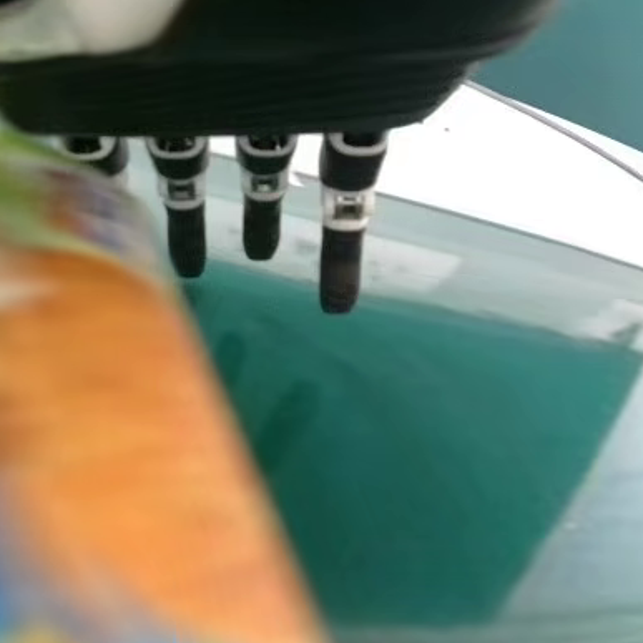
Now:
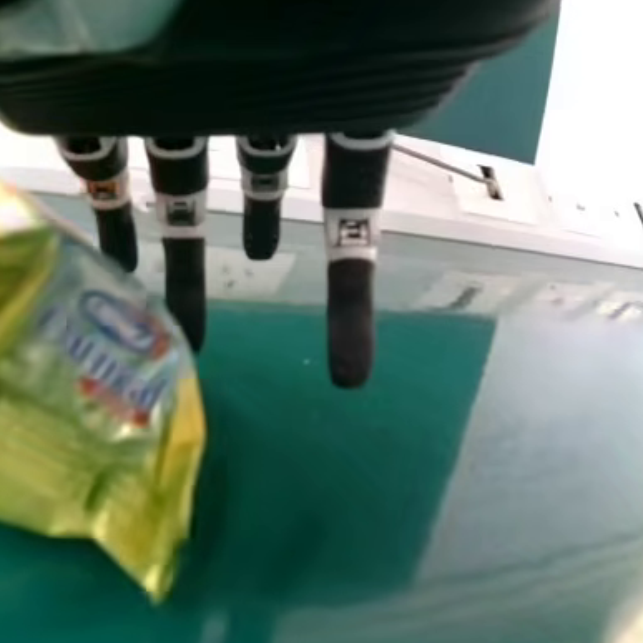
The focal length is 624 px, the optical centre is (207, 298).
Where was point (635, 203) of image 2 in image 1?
out of view
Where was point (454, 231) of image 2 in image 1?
[637, 256]
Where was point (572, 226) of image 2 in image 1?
out of view
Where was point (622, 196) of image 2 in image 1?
out of view
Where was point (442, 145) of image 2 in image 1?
[632, 150]
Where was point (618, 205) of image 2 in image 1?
out of view
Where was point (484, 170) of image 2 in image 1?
out of view
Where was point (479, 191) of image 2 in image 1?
out of view
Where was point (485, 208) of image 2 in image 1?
out of view
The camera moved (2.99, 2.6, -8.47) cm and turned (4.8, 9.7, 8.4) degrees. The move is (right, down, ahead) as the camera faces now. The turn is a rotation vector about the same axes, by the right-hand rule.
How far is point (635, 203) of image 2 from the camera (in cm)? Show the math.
In image 1: out of view, so can't triangulate
Estimated depth ≈ 77.0 cm
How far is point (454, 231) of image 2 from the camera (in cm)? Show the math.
In image 1: (637, 256)
Lens distortion: too large to triangulate
Estimated depth ≈ 62.6 cm
